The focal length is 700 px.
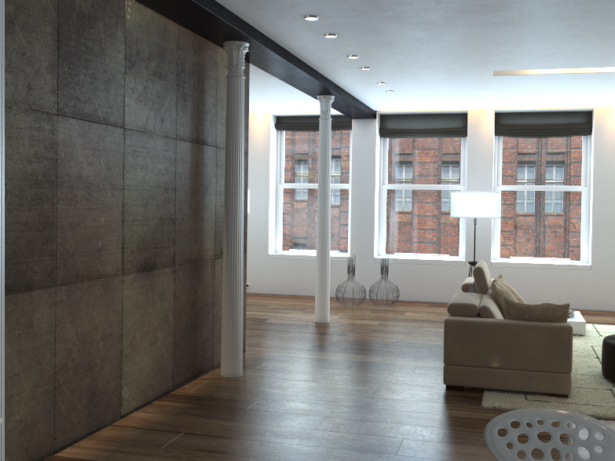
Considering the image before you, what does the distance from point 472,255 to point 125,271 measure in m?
6.93

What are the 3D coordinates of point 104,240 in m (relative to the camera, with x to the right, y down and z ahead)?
(-1.33, 0.07, 4.63)

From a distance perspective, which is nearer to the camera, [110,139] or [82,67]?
[82,67]

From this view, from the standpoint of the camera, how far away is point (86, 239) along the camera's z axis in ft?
14.6

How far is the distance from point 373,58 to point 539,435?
404cm

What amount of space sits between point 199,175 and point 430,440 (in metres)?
2.91

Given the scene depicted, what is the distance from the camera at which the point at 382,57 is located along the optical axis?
6961 mm

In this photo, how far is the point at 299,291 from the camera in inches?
453

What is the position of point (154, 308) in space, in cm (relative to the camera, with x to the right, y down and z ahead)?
(-115, 58, 529)

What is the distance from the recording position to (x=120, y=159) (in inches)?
188

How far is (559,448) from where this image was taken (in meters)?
2.21

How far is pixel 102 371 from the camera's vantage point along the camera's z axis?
466cm

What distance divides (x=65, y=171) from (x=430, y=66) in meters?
4.38

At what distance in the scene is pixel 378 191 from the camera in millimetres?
11374

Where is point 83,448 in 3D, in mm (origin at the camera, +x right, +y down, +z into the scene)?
(-1359, 1323, 4325)

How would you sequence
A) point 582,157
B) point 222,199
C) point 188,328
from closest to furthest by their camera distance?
point 188,328 → point 222,199 → point 582,157

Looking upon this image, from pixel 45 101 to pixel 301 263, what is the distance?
7.70 metres

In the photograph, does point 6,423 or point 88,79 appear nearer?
point 6,423

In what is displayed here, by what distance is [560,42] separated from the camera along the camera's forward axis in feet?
20.1

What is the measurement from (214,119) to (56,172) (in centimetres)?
227

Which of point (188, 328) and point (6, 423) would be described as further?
point (188, 328)

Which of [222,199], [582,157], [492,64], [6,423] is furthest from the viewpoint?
[582,157]

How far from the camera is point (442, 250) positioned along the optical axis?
11.1 m
